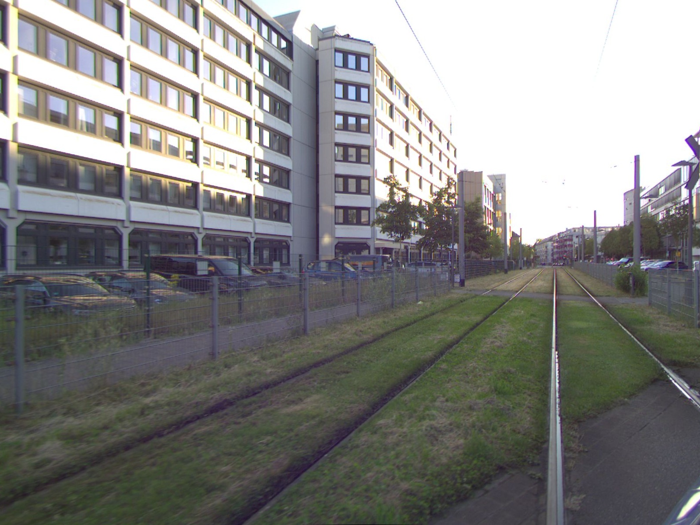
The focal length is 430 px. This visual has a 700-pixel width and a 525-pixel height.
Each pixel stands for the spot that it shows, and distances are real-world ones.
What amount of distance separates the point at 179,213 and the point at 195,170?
341 centimetres

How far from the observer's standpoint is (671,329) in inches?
347

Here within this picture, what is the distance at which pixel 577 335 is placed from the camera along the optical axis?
8.13m

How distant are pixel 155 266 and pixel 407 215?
17329 mm

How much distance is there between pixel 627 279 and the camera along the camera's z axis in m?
18.2

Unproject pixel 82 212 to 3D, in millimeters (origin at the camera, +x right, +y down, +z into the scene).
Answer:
(-14627, -2631, 24361)

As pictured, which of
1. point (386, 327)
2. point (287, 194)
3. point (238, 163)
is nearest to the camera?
point (386, 327)

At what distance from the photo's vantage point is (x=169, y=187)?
30.5m

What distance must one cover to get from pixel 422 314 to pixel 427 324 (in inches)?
67.0

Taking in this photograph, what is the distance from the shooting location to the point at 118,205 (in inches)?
1034

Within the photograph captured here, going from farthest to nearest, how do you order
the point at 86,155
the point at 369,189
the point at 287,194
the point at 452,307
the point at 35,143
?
the point at 369,189 → the point at 287,194 → the point at 86,155 → the point at 35,143 → the point at 452,307

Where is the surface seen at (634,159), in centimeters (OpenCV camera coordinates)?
(1447, -503, 2144)

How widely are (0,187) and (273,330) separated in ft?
63.6

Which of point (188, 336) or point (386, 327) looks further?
point (386, 327)

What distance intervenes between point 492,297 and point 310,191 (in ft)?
106

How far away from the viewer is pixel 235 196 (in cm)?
3633

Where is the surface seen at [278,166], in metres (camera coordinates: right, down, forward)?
(-6.71, -8.74, 41.53)

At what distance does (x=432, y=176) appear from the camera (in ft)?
219

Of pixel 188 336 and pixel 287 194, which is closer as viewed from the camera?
pixel 188 336

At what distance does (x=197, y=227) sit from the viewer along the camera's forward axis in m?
32.1

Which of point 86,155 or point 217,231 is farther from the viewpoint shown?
point 217,231

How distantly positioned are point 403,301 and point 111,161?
20.5 metres

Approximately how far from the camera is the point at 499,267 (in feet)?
173
